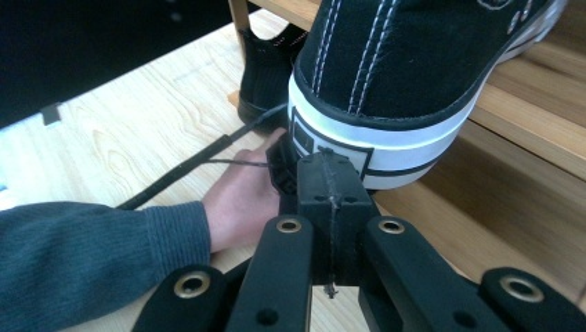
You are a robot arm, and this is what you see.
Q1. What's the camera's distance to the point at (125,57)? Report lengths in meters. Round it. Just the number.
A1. 1.06

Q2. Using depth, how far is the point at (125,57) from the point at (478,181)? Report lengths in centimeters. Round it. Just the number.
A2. 115

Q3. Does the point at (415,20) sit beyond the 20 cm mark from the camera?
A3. no

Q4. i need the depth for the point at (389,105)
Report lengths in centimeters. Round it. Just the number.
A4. 13

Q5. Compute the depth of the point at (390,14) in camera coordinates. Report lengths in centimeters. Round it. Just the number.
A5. 11

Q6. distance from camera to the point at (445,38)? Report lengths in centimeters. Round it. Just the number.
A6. 11

